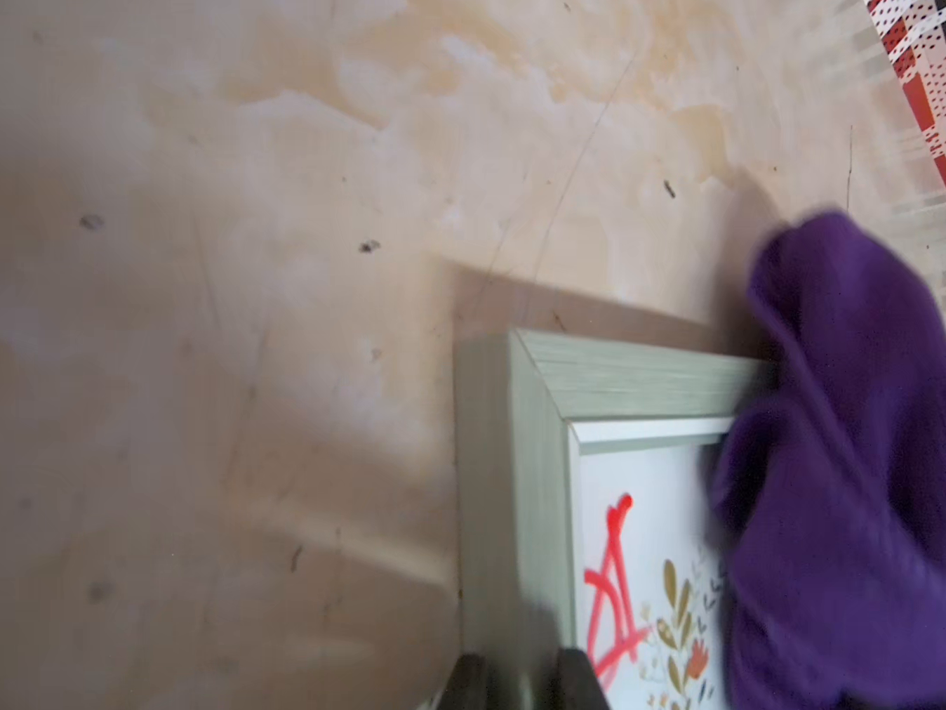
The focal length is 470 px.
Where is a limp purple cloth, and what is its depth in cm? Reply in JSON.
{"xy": [928, 494], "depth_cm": 13.3}
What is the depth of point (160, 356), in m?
0.070
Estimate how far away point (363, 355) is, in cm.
8.9
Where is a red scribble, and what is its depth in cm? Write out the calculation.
Position in the image: (629, 638)
Edges: (613, 507), (618, 664)
Span in the image = sqrt((618 - 613)^2 + (664 - 507)^2) = 157 px
Physical span ≈ 4.0 cm
Depth = focal length * physical span / span in the image = 470 * 4.0 / 157 = 12.0 cm
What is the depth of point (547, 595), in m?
0.094
